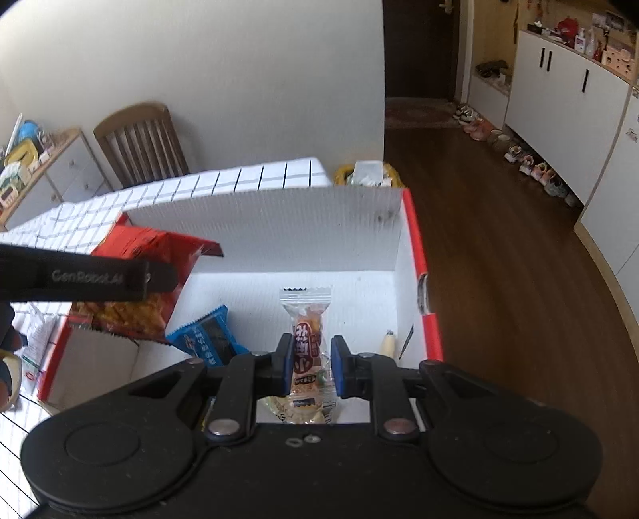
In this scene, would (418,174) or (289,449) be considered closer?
(289,449)

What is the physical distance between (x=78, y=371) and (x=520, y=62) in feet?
7.242

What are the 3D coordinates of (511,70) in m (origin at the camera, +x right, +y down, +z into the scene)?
(1.430, -1.466, 1.416)

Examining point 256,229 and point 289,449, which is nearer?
point 289,449

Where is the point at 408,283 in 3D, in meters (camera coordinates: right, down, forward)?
(0.064, 0.007, 0.193)

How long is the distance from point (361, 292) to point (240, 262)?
119mm

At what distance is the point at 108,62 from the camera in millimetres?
647

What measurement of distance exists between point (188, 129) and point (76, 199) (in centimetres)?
51.3

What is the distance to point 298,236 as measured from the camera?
0.252 m

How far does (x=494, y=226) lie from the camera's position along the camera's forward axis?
4.005 feet

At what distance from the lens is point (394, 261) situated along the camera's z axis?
264 millimetres

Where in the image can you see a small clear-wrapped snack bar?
(308, 339)

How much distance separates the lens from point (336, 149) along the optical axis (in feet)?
3.454

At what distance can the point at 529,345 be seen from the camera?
0.851 m

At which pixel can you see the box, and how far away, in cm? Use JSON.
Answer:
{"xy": [280, 231], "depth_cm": 24.9}

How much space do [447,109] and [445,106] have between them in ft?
0.263

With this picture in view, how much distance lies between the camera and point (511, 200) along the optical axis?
1322mm

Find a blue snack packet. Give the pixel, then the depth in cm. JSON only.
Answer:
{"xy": [208, 335], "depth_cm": 21.2}

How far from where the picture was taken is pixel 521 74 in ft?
3.853

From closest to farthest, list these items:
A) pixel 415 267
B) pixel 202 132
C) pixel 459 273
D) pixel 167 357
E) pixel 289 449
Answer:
1. pixel 289 449
2. pixel 415 267
3. pixel 167 357
4. pixel 202 132
5. pixel 459 273
